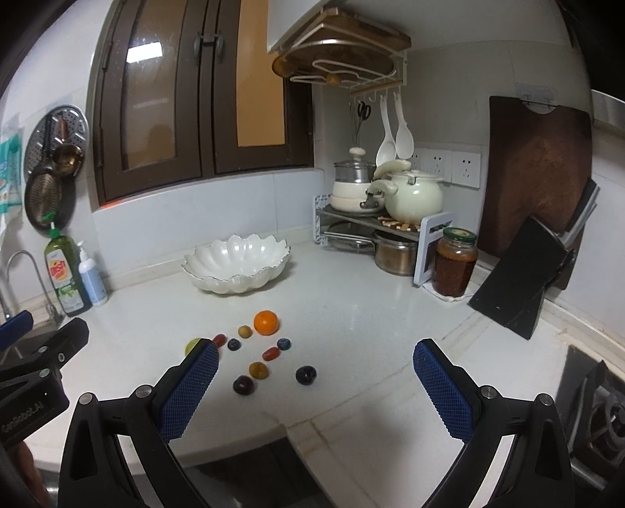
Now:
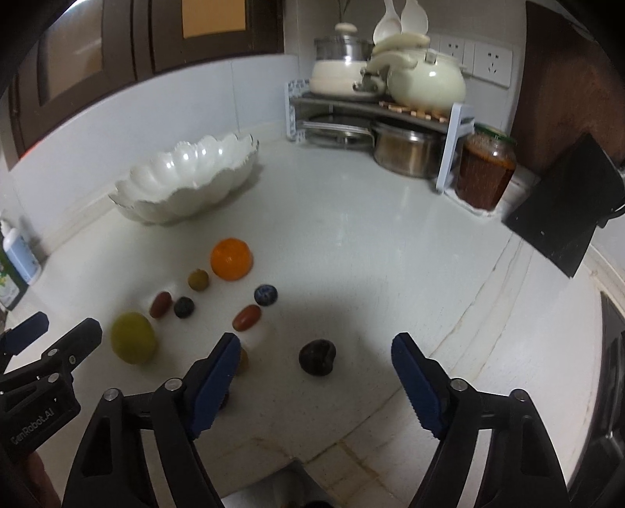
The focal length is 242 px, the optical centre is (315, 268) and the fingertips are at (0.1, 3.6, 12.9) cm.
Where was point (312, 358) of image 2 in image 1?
[302, 375]
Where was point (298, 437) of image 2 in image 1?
[287, 414]
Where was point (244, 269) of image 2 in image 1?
[273, 329]
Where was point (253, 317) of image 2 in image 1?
[274, 353]
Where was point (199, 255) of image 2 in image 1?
[246, 317]
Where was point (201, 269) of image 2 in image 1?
[247, 326]
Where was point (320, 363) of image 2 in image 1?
[306, 378]
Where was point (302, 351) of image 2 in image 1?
[297, 371]
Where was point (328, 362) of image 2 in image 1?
[311, 378]
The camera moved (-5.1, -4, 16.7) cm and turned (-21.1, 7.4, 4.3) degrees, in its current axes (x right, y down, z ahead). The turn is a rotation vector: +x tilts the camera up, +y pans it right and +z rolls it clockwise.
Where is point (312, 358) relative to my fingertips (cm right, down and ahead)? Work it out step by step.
In image 1: (302, 375)
Lens distortion: too large to triangulate
Depth: about 16.9 cm
Right of the camera: about -0.3 cm
Down from the camera: about 6.6 cm
From the fingertips = (right, down, depth) - fingertips = (-0.3, 6.6, 16.9) - (0.1, 3.6, 12.9) = (-0.4, 3.0, 4.0) cm
Would closing now pinch that exact spot? no
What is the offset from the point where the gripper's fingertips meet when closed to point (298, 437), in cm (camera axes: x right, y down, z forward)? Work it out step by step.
In image 1: (287, 414)
Lens distortion: large, but it has little effect on this depth
Corrected for the turn = (287, 414) rotated by (21.1, -7.4, -4.3) degrees = (267, 315)
Disparity in y = 315 - 437 = -122 px
Pixels from centre = 315 - 268 = 47 px
Depth = (focal length * move down - pixels from centre * move ahead) / disparity = (242 * (-4) - 47 * 16.7) / (-122) = (-968 - 784.9) / (-122) = -1752.9 / (-122) = 14.4 cm
Right of the camera: about -1.3 cm
Down from the camera: about 12.3 cm
From the fingertips = (right, down, depth) - fingertips = (-1.3, 12.3, 14.4) - (0.1, 3.6, 12.9) = (-1.4, 8.7, 1.5) cm
Would closing now pinch that exact spot? no
